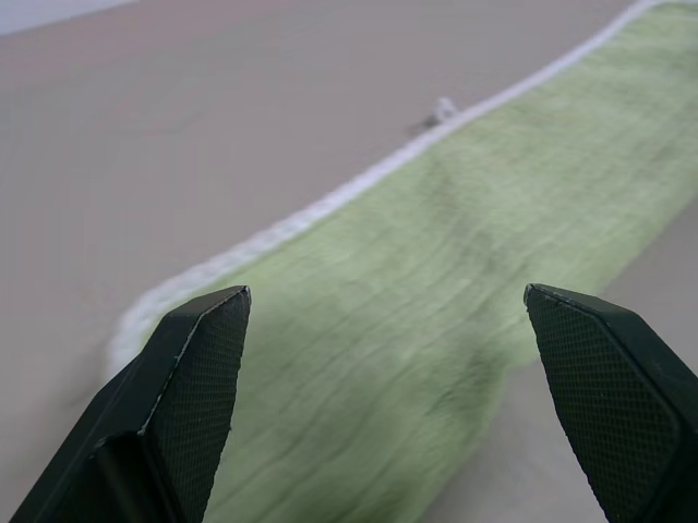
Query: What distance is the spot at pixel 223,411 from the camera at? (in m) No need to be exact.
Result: 0.08 m
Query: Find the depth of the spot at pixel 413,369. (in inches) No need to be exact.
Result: 5 in
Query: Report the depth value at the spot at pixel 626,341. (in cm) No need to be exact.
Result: 7 cm
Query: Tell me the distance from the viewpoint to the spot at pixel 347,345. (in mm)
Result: 139 mm
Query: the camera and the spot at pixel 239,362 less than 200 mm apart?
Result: yes
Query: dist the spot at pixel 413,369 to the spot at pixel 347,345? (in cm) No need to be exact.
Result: 2 cm
